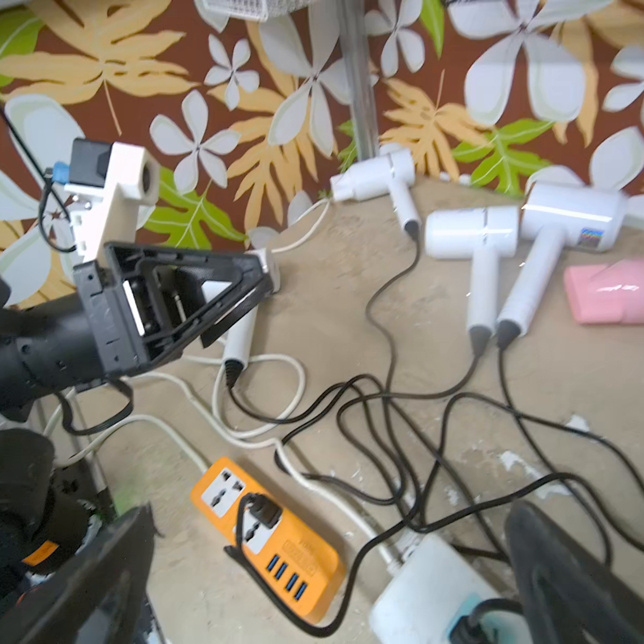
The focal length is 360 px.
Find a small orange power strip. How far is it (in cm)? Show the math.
Location: (288, 553)
Endpoints: (202, 478), (333, 597)
Size in pixels = sqrt((333 - 202)^2 + (597 - 478)^2) = 177 px
Real size: about 16.1 cm
Depth = focal length * real size / size in pixels = 360 * 16.1 / 177 = 32.7 cm
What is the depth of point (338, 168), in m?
0.835
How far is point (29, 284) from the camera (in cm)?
52.2
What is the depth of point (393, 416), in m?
0.395
